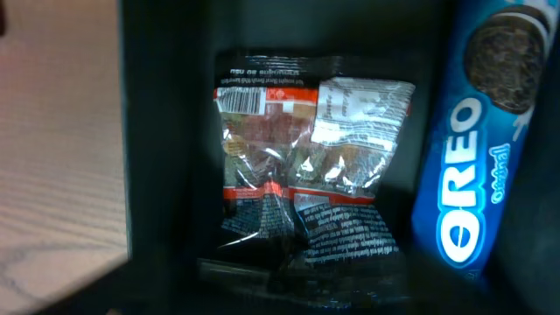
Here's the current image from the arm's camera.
To get the tool pointing straight at the Oreo pack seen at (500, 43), which way do I go and by how much?
a. 10 centimetres right and 6 centimetres up b. 10 centimetres right and 6 centimetres down c. 10 centimetres left and 6 centimetres down d. 10 centimetres left and 6 centimetres up
a
Teleop check — nudging the hand 3 centimetres forward, would it still be short of the Oreo pack?
a. No b. Yes
b
